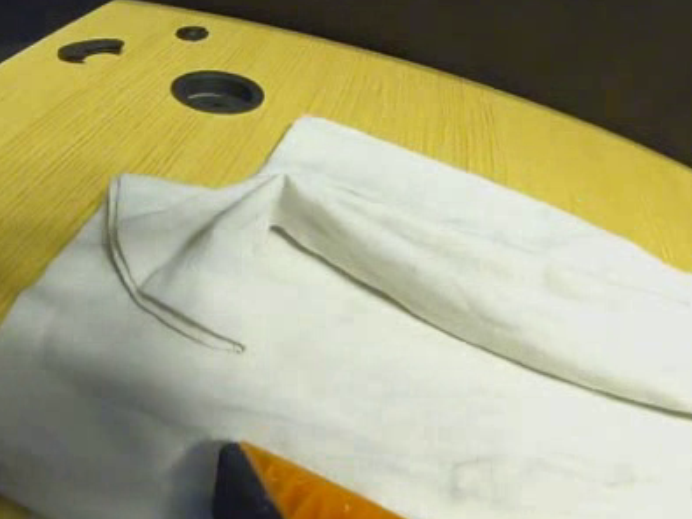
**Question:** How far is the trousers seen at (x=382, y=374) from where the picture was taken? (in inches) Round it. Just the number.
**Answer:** 7

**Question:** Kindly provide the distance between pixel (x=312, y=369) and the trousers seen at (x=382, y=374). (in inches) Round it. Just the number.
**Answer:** 1

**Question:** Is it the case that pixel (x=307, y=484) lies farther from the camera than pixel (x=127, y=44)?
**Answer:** No

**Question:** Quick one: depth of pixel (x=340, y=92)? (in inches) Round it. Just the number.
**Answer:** 13

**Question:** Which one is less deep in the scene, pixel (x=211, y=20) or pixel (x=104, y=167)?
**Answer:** pixel (x=104, y=167)

